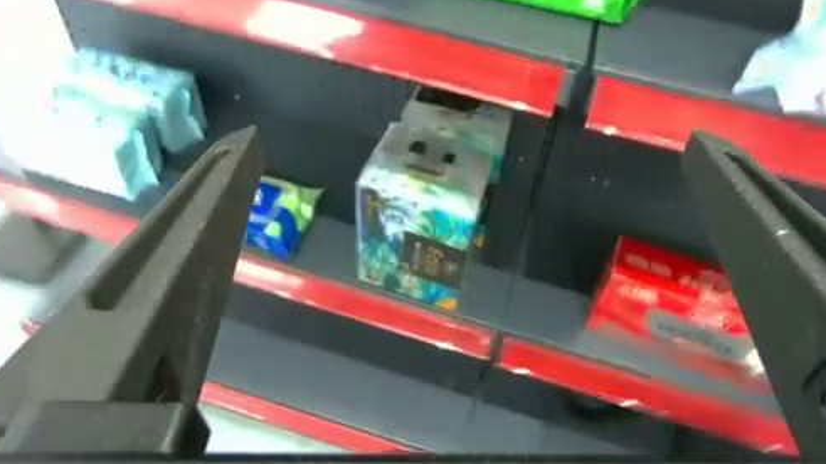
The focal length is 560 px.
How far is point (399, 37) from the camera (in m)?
0.410
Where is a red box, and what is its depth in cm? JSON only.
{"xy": [665, 298], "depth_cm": 60.8}
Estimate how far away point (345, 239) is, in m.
0.705
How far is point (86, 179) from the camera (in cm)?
67.6
